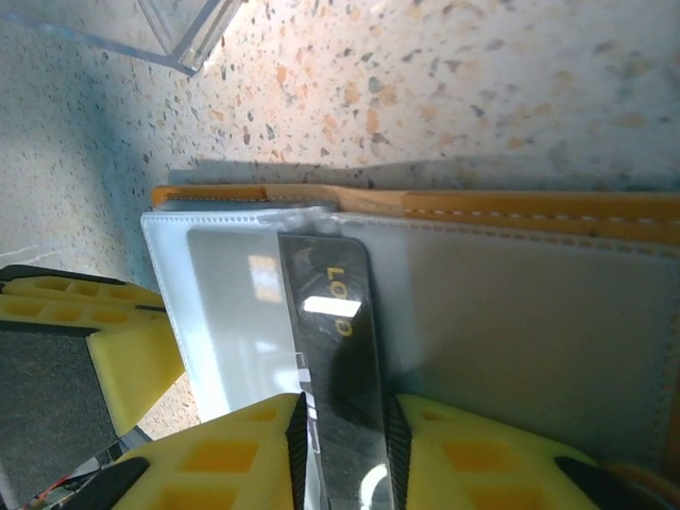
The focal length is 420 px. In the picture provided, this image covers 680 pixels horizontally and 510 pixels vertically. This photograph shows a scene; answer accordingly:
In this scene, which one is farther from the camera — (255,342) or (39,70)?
(39,70)

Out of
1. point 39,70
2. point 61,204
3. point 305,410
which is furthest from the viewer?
point 61,204

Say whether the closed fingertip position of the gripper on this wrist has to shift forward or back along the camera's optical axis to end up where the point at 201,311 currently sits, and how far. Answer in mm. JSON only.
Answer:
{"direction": "forward", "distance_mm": 23}

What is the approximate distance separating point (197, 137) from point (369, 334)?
0.079 meters

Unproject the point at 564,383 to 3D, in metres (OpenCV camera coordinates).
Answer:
(0.036, 0.020, 0.066)

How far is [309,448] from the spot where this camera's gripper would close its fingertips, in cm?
2.3

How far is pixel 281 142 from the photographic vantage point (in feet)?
0.322

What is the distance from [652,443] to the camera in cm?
6.1

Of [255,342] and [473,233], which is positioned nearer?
[473,233]

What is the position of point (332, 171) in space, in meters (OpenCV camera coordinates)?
(-0.002, -0.019, 0.090)

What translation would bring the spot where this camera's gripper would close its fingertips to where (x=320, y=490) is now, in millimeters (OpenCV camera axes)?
(-7, 27, 18)

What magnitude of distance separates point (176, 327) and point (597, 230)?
0.364ft

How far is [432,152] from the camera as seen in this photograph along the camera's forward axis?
0.073 meters

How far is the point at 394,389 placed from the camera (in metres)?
0.089

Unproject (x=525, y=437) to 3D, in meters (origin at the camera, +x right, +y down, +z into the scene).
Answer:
(0.030, 0.030, 0.068)

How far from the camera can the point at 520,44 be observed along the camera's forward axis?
5.8cm

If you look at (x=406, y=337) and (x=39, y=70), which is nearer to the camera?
(x=406, y=337)

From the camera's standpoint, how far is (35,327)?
11.4cm

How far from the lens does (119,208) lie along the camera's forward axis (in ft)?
0.598

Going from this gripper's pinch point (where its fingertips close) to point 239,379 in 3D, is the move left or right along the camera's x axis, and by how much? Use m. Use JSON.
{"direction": "left", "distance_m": 0.030}

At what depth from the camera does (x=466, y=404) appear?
7.9 cm

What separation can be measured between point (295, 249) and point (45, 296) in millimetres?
103

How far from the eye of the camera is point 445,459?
0.206 feet

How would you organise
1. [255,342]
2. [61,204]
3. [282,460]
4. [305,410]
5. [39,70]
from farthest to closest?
[61,204], [39,70], [255,342], [305,410], [282,460]

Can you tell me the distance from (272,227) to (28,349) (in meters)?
0.080

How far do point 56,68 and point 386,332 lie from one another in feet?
0.618

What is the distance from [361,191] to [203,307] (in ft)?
0.196
